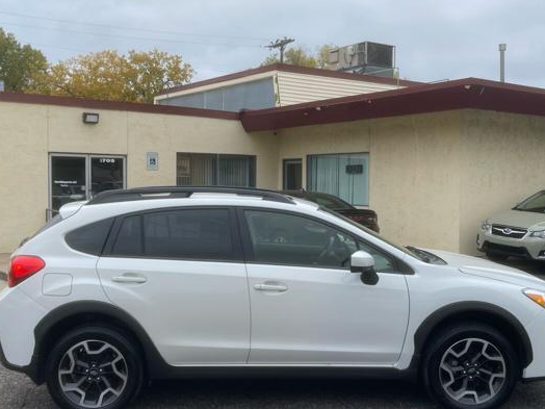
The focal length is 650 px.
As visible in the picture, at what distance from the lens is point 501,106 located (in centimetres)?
1273

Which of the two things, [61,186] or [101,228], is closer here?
[101,228]

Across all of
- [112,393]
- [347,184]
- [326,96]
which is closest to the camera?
[112,393]

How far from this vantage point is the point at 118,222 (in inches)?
187

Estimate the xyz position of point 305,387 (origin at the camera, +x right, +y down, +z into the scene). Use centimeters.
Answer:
(27, 150, 529)

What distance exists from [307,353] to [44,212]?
11220 millimetres

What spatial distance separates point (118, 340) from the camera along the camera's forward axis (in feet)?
14.9

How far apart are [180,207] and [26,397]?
2.01 metres

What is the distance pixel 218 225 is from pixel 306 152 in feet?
41.6

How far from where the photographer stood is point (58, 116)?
47.8 feet

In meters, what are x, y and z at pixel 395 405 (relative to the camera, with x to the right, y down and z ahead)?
(0.93, 1.52, 4.89)

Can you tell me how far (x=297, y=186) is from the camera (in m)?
18.0

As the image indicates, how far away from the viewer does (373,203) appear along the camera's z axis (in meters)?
15.3

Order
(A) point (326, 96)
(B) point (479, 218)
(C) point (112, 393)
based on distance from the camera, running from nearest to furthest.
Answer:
(C) point (112, 393)
(B) point (479, 218)
(A) point (326, 96)

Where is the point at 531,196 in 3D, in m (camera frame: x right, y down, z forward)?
(5.23, -0.17, 13.04)

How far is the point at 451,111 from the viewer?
13298 millimetres

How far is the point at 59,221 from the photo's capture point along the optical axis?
15.7ft

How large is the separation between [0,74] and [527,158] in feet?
147

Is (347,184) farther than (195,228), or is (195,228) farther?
(347,184)

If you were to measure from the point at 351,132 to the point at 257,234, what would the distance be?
453 inches

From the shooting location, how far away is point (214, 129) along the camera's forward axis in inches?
677

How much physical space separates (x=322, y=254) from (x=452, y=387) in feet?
4.43

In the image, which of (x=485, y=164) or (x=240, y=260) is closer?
(x=240, y=260)
